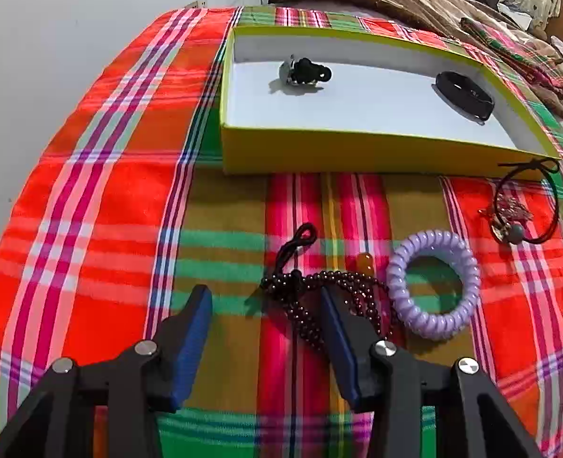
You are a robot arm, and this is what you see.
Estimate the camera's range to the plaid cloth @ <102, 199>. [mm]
143mm
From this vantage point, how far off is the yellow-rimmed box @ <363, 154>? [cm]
14.9cm
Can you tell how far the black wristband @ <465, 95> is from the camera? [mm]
205mm
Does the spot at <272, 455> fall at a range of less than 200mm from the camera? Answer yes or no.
Yes
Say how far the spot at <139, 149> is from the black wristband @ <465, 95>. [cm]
27.0cm
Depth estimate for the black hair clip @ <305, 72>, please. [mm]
194mm
